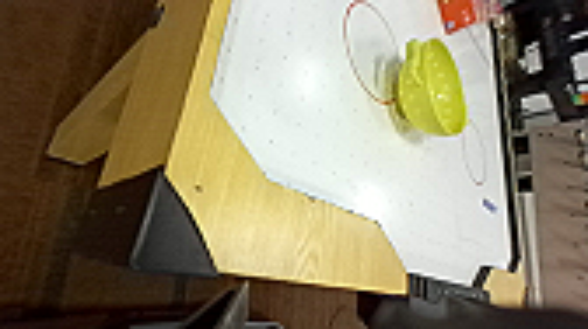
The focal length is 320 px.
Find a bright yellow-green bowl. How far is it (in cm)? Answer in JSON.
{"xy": [425, 99], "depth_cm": 35.1}
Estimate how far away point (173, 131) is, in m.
0.20
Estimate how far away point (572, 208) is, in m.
1.54
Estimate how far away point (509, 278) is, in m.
0.62
